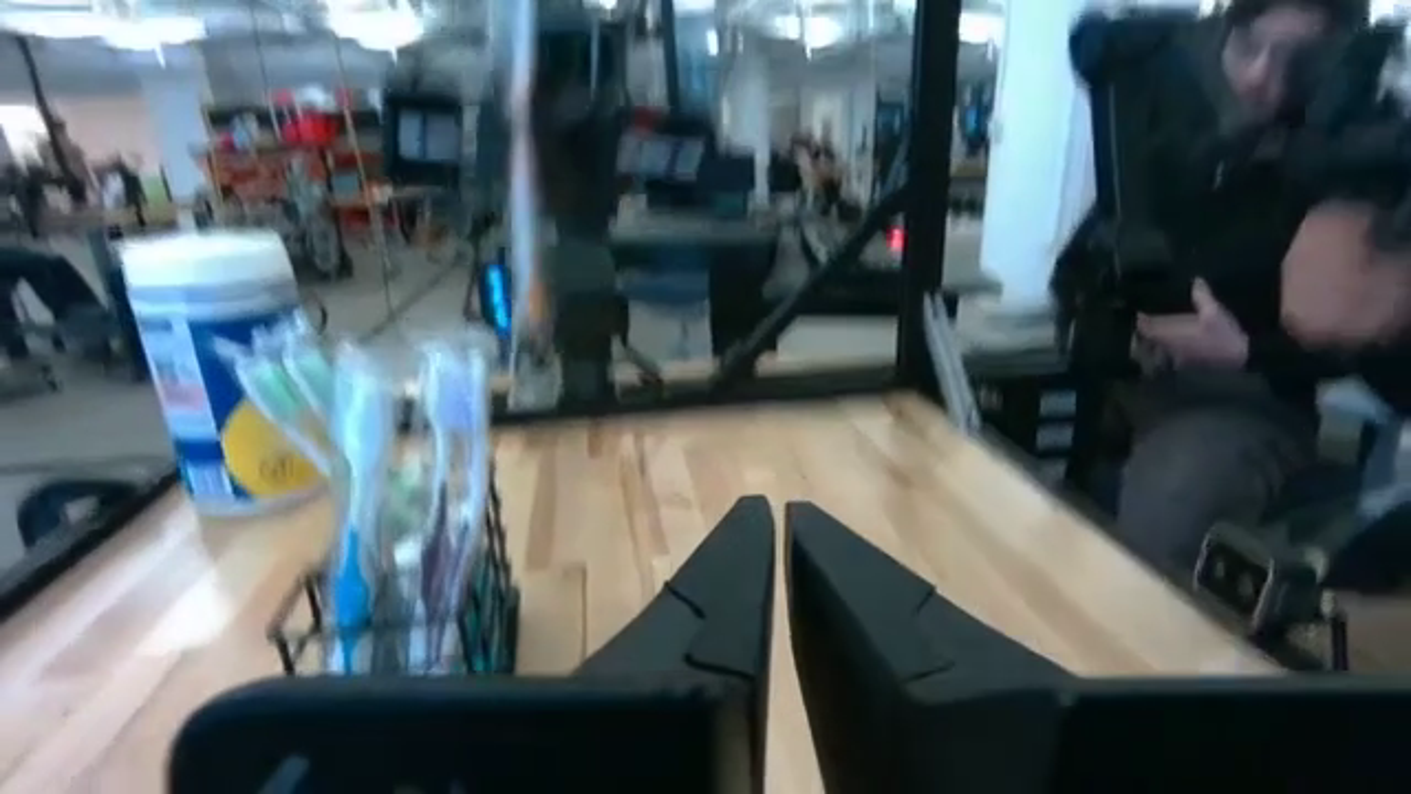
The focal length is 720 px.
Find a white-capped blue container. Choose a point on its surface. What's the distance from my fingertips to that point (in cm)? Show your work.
Where the fingertips would meet: at (778, 530), depth ≈ 11.0 cm
White-capped blue container: at (212, 287), depth ≈ 55.5 cm
Ahead = object depth - fingertip depth = 55.5 - 11.0 = 44.5 cm
Right of the fingertips ≈ -40.2 cm
Down from the fingertips ≈ -11.2 cm
Total distance = √(ahead² + right² + down²) = √(44.5² + (-40.2)² + (-11.2)²) = 61.0 cm
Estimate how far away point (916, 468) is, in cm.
68.6
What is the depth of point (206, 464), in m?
0.604
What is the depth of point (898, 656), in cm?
6.2
